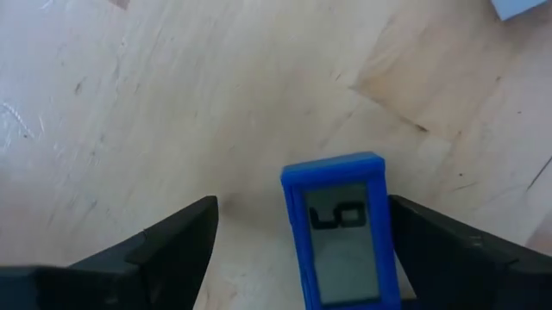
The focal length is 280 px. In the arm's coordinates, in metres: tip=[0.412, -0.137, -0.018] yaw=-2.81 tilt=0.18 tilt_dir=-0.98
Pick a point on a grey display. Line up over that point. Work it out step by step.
Grey display: at (342, 232)
Where the gripper would land: (304, 206)
Offset right in the image ≈ 0.013 m
Offset up in the image ≈ -0.003 m
Image right, in the arm's axes = (cos(yaw), sin(yaw)) = (cos(-2.81), sin(-2.81)) = (-0.946, -0.326)
Image up, in the arm's axes = (-sin(yaw), cos(yaw)) = (0.326, -0.946)
Move = offset right * image right + offset up * image up = 0.013 * (-0.946, -0.326) + (-0.003) * (0.326, -0.946) = (-0.013, -0.001) m
New position = tip + move = (0.412, -0.137) + (-0.013, -0.001) = (0.399, -0.138) m
Distance to move = sqrt((-0.013)^2 + (-0.001)^2) = 0.013 m
Lined up already (within 0.02 m)? 0.013 < 0.02, so yes
